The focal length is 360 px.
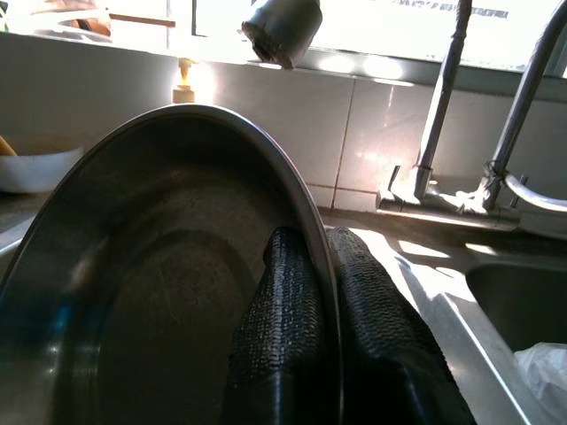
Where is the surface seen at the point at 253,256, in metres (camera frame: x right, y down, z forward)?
(-0.011, 0.018, 0.138)

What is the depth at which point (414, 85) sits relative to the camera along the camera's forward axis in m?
0.48

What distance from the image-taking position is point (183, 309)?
0.15m

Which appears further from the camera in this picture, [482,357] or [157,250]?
[482,357]

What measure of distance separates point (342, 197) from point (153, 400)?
42.8 centimetres

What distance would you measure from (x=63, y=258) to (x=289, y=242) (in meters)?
0.14

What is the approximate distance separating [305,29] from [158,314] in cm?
21.1

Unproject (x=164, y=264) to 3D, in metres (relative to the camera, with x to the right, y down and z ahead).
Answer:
(-0.054, 0.026, 0.164)

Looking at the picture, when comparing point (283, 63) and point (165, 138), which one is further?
point (283, 63)

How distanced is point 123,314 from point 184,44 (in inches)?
19.85

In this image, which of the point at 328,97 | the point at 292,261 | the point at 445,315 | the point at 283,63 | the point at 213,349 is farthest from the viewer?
the point at 328,97

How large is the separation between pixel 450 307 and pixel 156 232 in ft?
0.98

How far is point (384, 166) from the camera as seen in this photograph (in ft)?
1.70

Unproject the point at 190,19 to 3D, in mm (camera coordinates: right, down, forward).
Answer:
(-144, -291, 556)

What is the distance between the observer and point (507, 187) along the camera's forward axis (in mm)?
390

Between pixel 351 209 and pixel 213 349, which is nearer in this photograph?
pixel 213 349

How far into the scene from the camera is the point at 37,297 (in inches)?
6.55

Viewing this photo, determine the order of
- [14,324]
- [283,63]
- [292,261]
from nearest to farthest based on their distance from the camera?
[292,261] < [14,324] < [283,63]

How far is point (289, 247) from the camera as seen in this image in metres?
0.08

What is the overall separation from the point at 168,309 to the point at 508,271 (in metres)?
0.44

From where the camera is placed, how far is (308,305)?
0.07 metres

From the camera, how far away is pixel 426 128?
0.40m

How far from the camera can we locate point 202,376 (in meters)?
0.13
